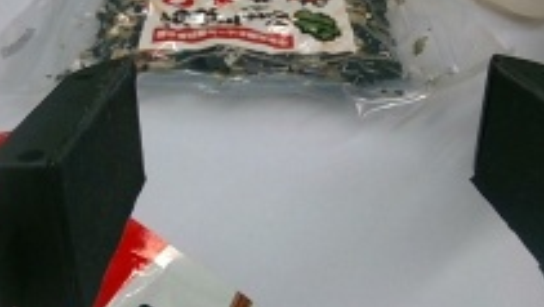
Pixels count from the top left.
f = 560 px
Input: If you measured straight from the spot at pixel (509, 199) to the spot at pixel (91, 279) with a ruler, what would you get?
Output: around 0.071m
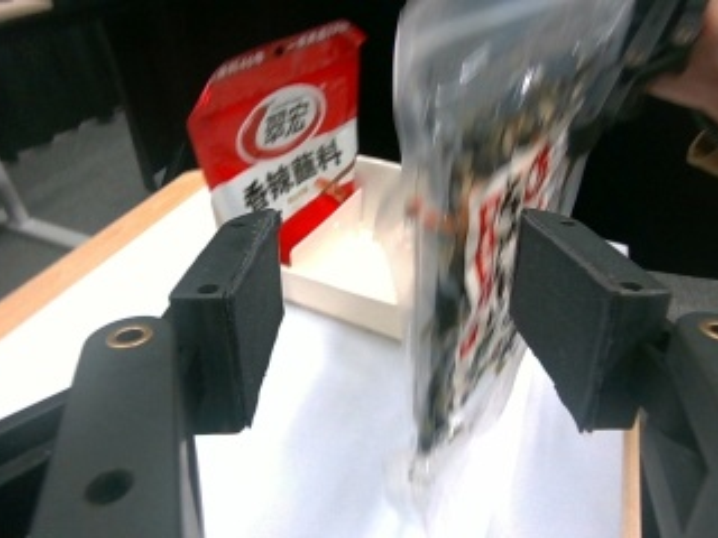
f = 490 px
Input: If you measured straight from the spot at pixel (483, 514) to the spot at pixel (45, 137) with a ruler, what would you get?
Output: around 2.496m
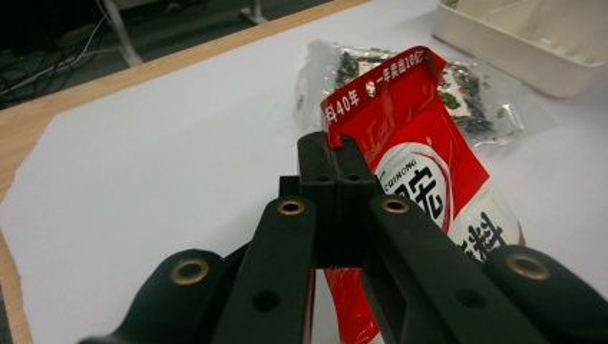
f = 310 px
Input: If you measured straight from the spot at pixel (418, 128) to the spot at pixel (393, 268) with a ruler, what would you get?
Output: around 0.107m
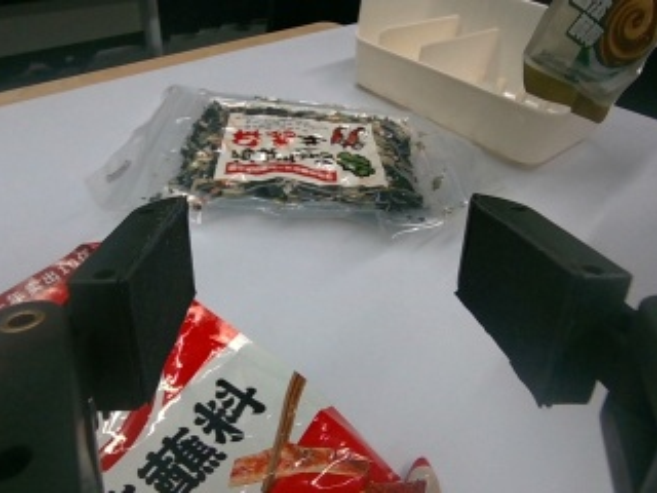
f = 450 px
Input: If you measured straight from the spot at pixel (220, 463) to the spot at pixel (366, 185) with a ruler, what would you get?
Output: around 0.197m
